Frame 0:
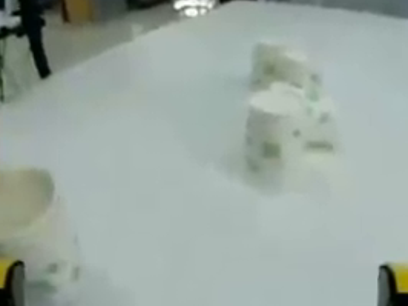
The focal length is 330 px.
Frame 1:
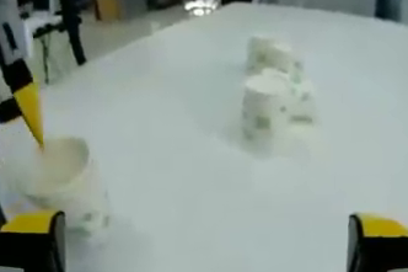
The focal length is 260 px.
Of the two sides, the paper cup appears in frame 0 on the right.
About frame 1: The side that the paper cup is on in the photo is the right.
